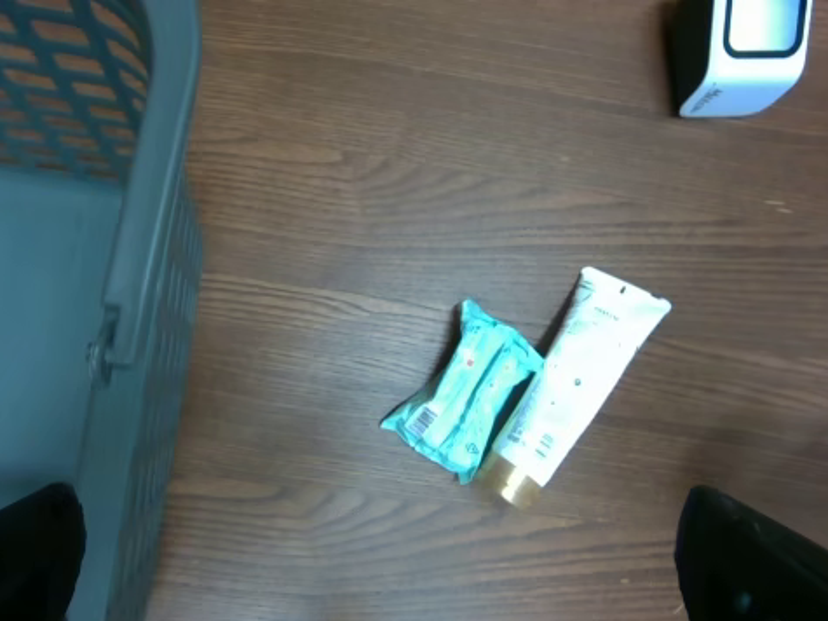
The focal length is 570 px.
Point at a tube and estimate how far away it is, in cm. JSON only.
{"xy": [616, 314], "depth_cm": 46.1}
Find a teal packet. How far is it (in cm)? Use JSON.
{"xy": [441, 421], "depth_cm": 44.2}
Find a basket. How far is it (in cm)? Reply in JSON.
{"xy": [7, 255], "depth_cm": 44.8}
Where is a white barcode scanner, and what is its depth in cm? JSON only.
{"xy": [736, 37], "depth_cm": 46.7}
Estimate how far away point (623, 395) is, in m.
0.49
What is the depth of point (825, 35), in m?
0.56
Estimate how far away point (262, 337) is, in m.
0.47
